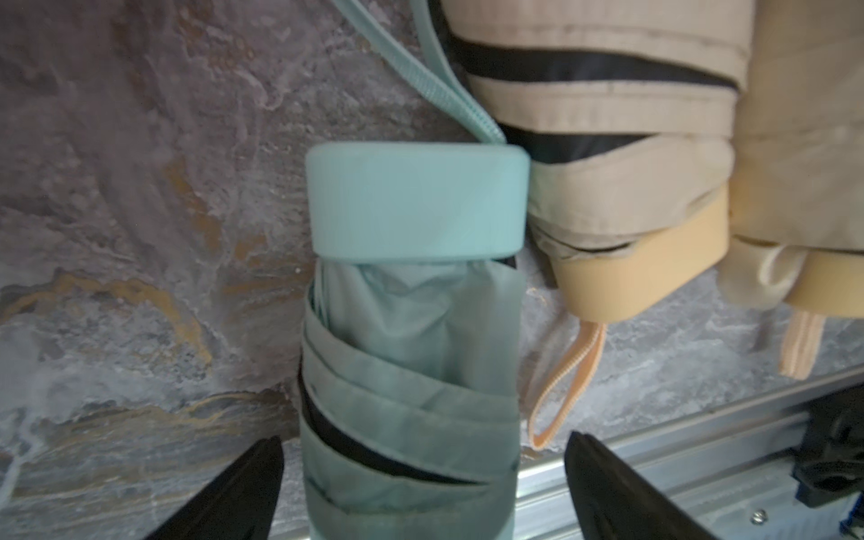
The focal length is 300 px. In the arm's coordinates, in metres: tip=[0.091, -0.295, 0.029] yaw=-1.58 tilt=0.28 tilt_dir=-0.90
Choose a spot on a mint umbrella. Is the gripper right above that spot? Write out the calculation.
Mint umbrella: pixel (411, 356)
Where the gripper would land: (424, 447)
Gap right in the image ≈ -0.005 m
Gap up in the image ≈ 0.039 m
Image right, in the arm's axes = (cos(yaw), sin(yaw)) = (cos(-1.58), sin(-1.58)) = (-0.009, -1.000)
Image up, in the arm's axes = (-sin(yaw), cos(yaw)) = (1.000, -0.009)
Move = gap right × image right + gap up × image up = -0.005 × (-0.009, -1.000) + 0.039 × (1.000, -0.009) = (0.039, 0.005) m
Goal = tip + move = (0.091, -0.295) + (0.039, 0.005) = (0.130, -0.290) m
Length of the move = √(0.039² + 0.005²) = 0.039 m
Lined up (within 0.02 m)? 0.039 ≥ 0.02, so no
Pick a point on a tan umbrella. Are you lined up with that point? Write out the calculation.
Tan umbrella: pixel (608, 187)
Where the gripper would land: (424, 447)
Gap right in the image ≈ 0.037 m
Gap up in the image ≈ 0.074 m
Image right, in the arm's axes = (cos(yaw), sin(yaw)) = (cos(-1.58), sin(-1.58)) = (-0.009, -1.000)
Image up, in the arm's axes = (-sin(yaw), cos(yaw)) = (1.000, -0.009)
Move = gap right × image right + gap up × image up = 0.037 × (-0.009, -1.000) + 0.074 × (1.000, -0.009) = (0.074, -0.038) m
Goal = tip + move = (0.091, -0.295) + (0.074, -0.038) = (0.165, -0.333) m
Length of the move = √(0.074² + (-0.038)²) = 0.083 m
Lined up (within 0.02 m)? 0.083 ≥ 0.02, so no
